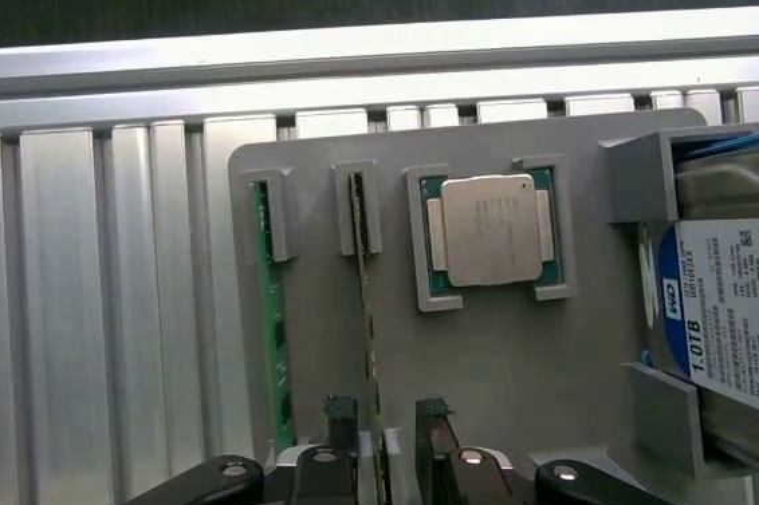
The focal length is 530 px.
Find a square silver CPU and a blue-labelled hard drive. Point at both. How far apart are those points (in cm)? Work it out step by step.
Square silver CPU: at (490, 232), depth ~ 20.9 cm
Blue-labelled hard drive: at (731, 312), depth ~ 16.8 cm
Difference across the image ~ 7.3 cm
Depth difference = 20.9 - 16.8 = 4.1 cm
Total distance = sqrt(difference across the image**2 + depth difference**2) = sqrt(7.3**2 + 4.1**2) = 8.4 cm
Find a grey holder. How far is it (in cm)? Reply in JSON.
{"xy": [496, 387], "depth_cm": 22.0}
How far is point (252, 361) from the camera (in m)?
0.22
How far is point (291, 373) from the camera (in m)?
0.22
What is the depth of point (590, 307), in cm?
22.3
